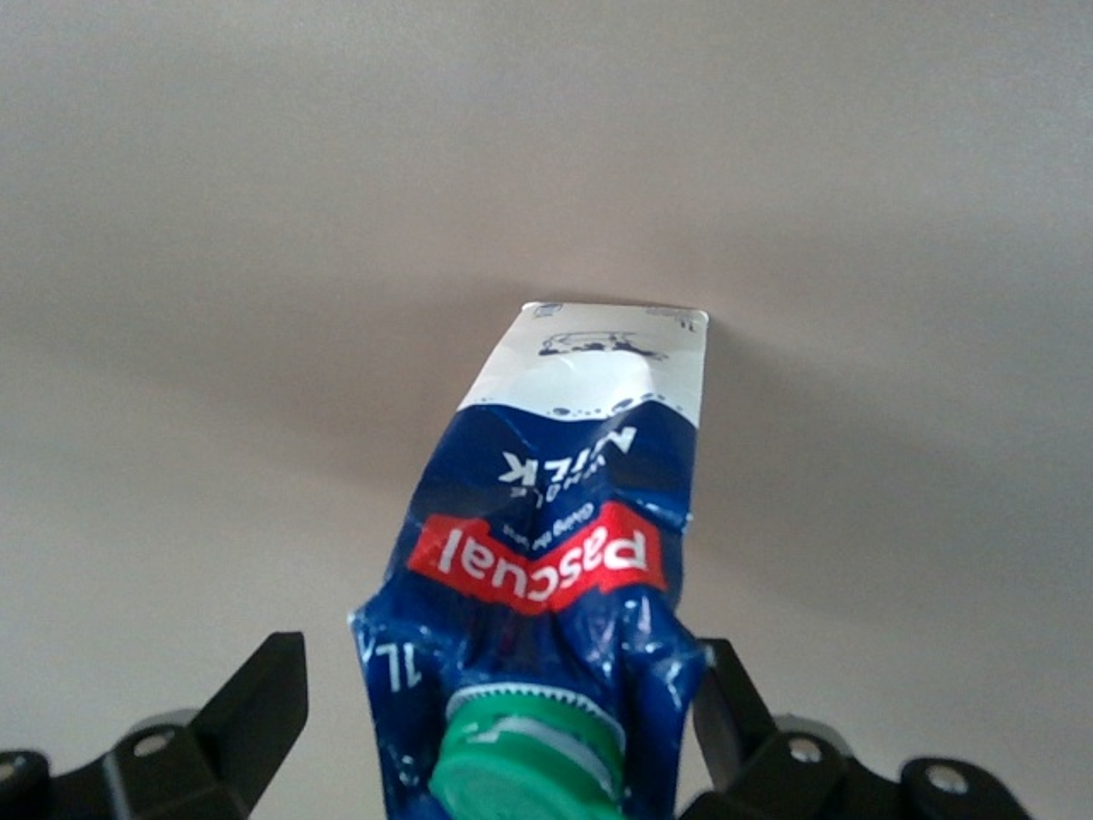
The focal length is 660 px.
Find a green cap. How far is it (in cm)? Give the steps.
Position in the image: (525, 755)
Endpoints: (439, 755), (622, 755)
Span in pixels = 622 - 439 = 183 px
Physical span ≈ 2.8 cm
Distance = focal length · physical span / span in pixels = 660 · 2.8 / 183 = 10.1 cm
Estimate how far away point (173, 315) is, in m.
0.302
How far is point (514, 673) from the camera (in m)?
0.105
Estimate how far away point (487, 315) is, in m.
0.275
